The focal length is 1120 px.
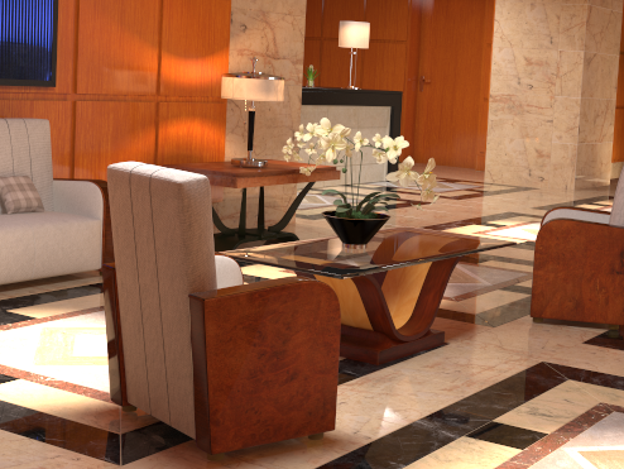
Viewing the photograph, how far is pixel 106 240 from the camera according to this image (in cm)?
692

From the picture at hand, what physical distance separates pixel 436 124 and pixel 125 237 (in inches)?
533

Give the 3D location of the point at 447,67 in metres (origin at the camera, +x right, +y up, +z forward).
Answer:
(2.09, 2.57, 17.03)

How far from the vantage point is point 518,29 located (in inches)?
571

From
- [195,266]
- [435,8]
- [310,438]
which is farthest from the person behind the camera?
[435,8]

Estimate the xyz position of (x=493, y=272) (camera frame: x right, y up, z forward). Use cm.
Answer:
(127, -27, 779)

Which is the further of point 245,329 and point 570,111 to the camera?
point 570,111

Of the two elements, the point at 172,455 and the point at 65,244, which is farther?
the point at 65,244

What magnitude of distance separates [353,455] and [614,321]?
103 inches

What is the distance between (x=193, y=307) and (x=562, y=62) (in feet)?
37.2

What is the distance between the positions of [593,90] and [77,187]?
9.17m

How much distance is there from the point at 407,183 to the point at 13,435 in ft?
7.10

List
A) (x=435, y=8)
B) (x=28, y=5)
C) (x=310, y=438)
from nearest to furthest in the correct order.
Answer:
(x=310, y=438)
(x=28, y=5)
(x=435, y=8)

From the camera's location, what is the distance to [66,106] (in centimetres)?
751

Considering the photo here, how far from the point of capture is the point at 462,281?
24.3 feet

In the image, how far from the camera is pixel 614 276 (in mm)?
6020

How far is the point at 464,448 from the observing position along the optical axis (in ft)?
13.3

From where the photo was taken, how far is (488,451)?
4029 mm

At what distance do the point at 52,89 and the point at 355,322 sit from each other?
3.10 metres

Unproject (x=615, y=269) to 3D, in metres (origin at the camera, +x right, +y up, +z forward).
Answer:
(1.65, -0.19, 6.01)

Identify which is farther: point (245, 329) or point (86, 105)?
point (86, 105)

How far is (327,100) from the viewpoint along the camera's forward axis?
12.7 metres

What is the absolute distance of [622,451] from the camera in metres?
4.07
